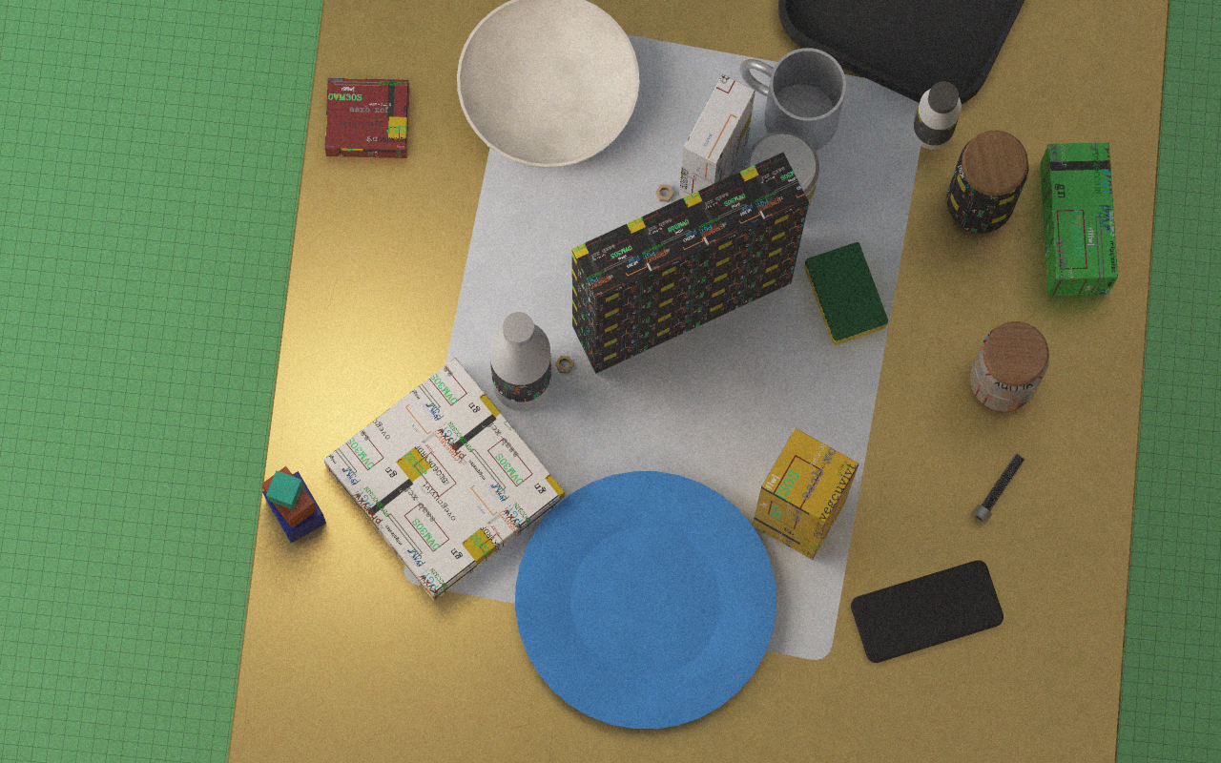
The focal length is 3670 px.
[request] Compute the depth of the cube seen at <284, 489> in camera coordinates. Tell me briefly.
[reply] About 3.60 meters.
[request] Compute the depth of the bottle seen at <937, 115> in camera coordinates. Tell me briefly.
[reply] About 3.71 meters.
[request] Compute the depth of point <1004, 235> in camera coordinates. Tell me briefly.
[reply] About 3.78 meters.
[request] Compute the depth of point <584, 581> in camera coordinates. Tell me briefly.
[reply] About 3.69 meters.
